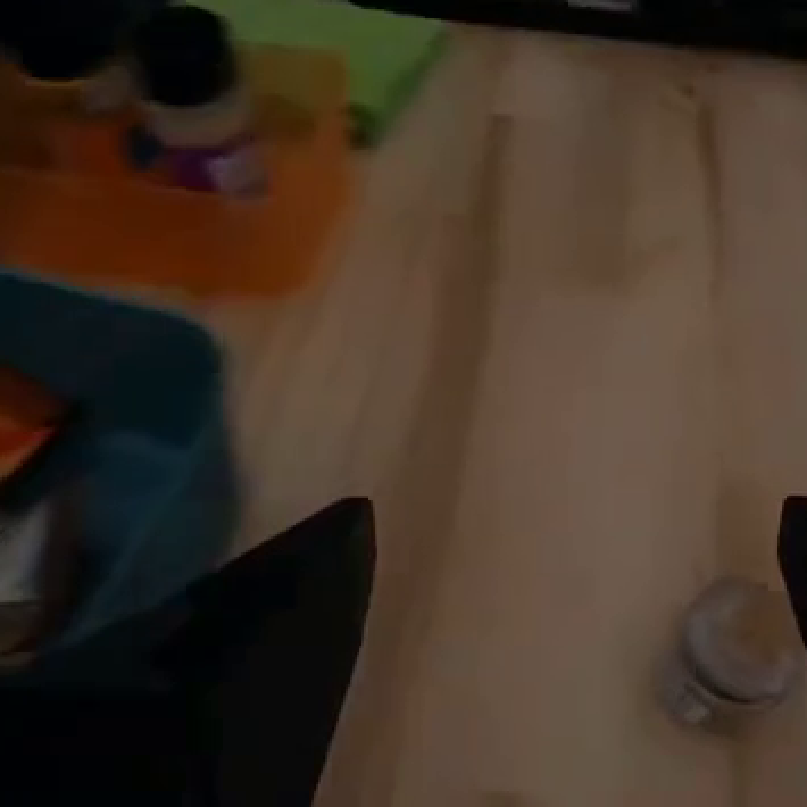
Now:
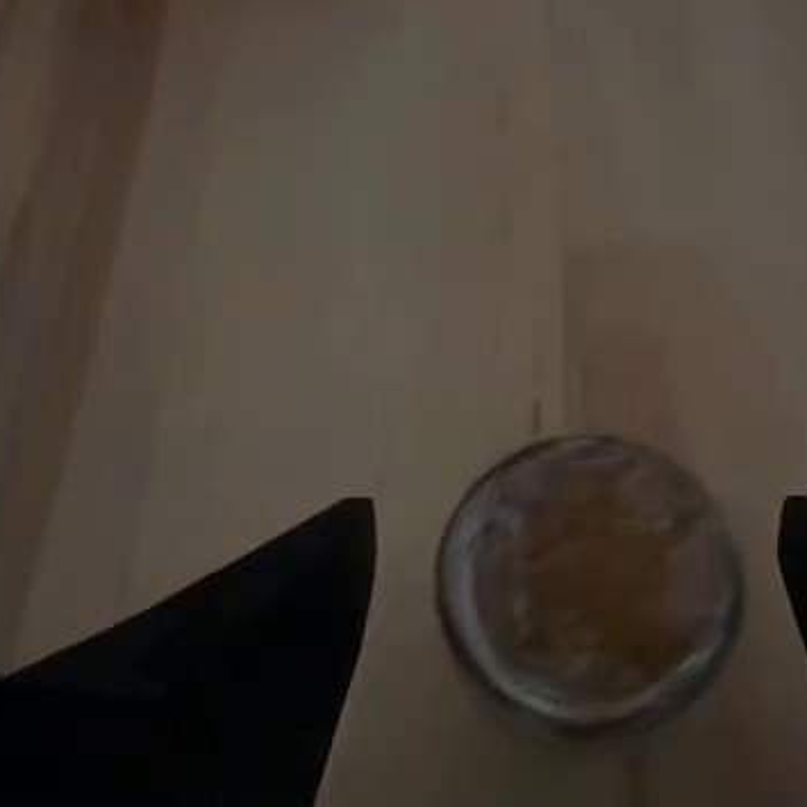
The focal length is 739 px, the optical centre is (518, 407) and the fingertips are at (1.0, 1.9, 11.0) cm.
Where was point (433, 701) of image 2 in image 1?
[639, 703]
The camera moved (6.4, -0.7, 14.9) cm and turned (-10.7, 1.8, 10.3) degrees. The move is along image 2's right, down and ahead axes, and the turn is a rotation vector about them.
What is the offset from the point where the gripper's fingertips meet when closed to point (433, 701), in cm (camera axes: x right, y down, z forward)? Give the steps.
Match in image 1: (639, 703)
Lens distortion: small
Without the rotation = (639, 703) rotated by (10.7, -1.8, -10.3) degrees = (646, 530)
Parallax in x = 646 - 433 = 213 px
Pixels from centre = 646 - 518 = 128 px
Depth = (focal length * move right - pixels from centre * move ahead) / parallax = (739 * 6.4 - 128 * 14.9) / 213 = (4729.6 - 1907.2) / 213 = 2822.4 / 213 = 13.3 cm
Right of the camera = (x - centre x) * depth / focal length = (433 - 518) * 13.3 / 739 = -1.5 cm
Down from the camera = (y - centre y) * depth / focal length = (701 - 407) * 13.3 / 739 = 5.3 cm
Offset = (right, down, depth) - fingertips = (-1.5, 5.3, 13.3) - (1.0, 1.9, 11.0) = (-2.5, 3.4, 2.3) cm
Between the fingers? no
